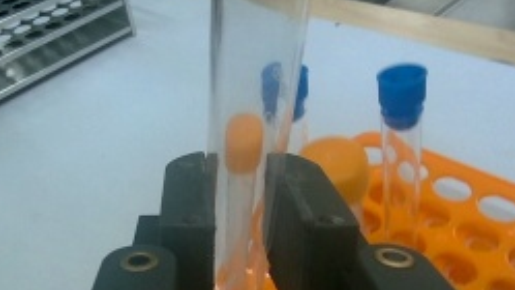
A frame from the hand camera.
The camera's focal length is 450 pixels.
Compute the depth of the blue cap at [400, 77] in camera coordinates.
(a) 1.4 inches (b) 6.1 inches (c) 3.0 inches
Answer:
b
